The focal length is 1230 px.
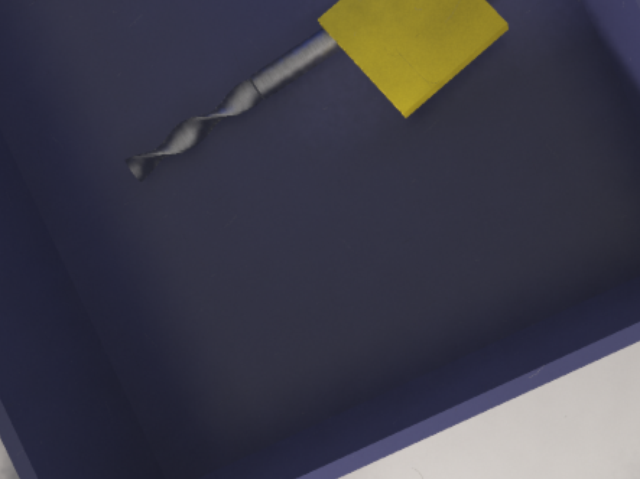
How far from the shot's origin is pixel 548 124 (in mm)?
513

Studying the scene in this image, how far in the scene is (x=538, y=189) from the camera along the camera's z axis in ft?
1.688

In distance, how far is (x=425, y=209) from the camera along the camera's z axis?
52.1 cm

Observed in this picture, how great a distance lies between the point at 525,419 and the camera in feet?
1.713

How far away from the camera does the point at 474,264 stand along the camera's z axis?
519mm

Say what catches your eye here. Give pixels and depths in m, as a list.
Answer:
- tile (413, 25): 0.497 m

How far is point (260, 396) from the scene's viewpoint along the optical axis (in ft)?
1.751

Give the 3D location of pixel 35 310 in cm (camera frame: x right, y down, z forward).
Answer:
(-11.0, 2.8, 48.9)

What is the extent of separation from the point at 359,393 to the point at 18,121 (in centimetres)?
18.8

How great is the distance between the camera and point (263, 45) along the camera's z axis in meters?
0.527

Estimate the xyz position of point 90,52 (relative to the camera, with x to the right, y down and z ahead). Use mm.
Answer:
(-98, -80, 537)

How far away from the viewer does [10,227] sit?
505mm
